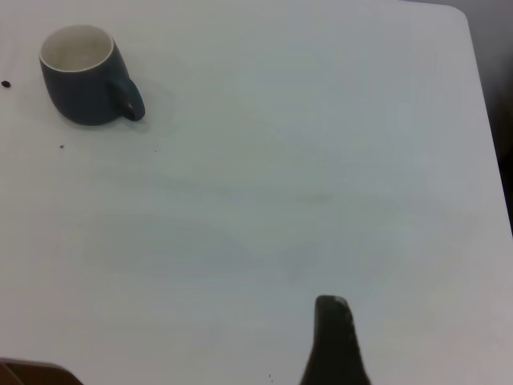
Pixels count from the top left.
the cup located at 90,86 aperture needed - 9.4 cm
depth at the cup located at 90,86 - 53.7 cm
